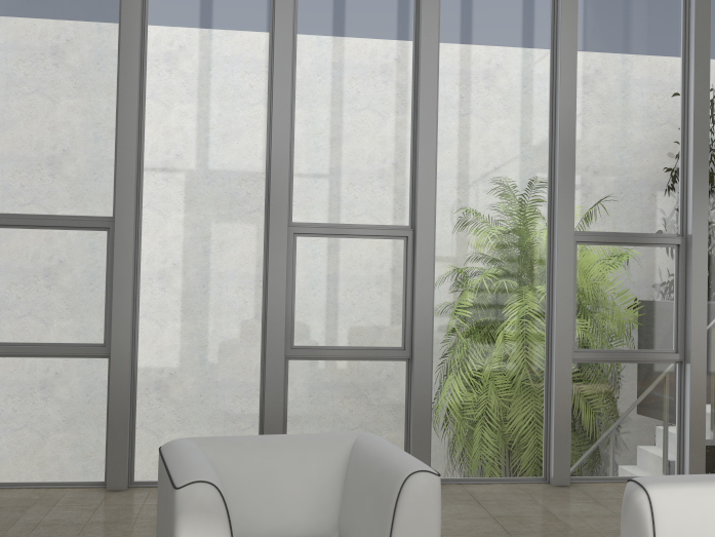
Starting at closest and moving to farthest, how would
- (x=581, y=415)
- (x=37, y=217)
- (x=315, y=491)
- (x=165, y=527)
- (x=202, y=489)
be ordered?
(x=202, y=489) → (x=165, y=527) → (x=315, y=491) → (x=37, y=217) → (x=581, y=415)

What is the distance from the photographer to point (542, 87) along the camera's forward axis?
5.89m

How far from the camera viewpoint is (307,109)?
18.8 feet

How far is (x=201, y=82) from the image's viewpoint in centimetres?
565

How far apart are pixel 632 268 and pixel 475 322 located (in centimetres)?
112

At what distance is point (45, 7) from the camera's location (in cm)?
555

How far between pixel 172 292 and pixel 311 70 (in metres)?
1.63

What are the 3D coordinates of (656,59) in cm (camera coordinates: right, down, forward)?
(199, -139, 597)

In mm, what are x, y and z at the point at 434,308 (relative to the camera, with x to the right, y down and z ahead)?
(492, 255, 5798)

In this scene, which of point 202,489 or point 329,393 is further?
point 329,393

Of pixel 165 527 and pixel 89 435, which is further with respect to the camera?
pixel 89 435

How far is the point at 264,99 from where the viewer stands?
5693 mm

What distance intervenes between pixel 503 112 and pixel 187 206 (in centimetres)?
210

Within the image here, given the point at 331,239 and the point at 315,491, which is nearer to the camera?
the point at 315,491

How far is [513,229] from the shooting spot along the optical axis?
19.2ft

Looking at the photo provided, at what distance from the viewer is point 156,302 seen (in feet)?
18.4

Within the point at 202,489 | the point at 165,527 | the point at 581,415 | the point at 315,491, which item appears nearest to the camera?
the point at 202,489

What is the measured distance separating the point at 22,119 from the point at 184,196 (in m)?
1.06

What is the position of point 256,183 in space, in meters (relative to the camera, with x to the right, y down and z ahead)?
(-0.62, -0.53, 5.68)

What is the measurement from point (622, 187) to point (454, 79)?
1315 mm

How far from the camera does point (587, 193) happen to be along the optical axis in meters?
5.92

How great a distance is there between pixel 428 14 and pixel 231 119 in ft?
4.60

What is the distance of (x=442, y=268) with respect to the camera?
19.0ft
